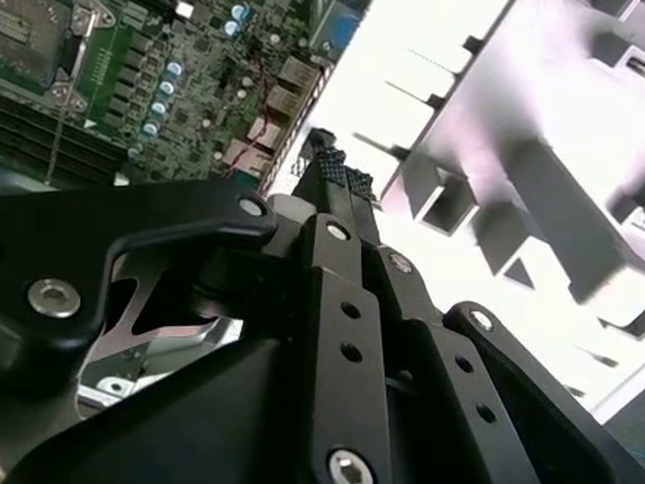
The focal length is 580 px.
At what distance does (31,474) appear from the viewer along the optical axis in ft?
0.179

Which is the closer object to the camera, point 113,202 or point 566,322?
point 113,202

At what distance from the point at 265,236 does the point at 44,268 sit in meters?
0.044

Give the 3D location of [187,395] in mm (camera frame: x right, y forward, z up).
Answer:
(-17, 72, -19)

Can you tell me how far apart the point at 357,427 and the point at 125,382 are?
215mm

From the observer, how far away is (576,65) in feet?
1.141

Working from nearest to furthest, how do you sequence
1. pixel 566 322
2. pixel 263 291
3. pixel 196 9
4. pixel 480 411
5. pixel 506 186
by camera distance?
1. pixel 480 411
2. pixel 263 291
3. pixel 196 9
4. pixel 506 186
5. pixel 566 322

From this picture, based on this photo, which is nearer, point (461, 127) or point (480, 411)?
point (480, 411)

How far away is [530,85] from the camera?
1.162 ft

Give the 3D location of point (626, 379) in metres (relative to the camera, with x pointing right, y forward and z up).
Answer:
(0.254, 0.499, -0.115)

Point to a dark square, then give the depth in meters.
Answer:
(6, 21), 0.310 meters

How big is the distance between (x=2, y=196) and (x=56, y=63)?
0.917 feet

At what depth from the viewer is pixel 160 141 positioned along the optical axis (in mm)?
353

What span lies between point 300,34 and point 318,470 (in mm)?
291

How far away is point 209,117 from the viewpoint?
0.344 meters

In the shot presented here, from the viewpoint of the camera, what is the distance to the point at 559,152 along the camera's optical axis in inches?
14.91

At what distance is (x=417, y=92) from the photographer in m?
0.361

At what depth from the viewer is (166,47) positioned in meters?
0.322
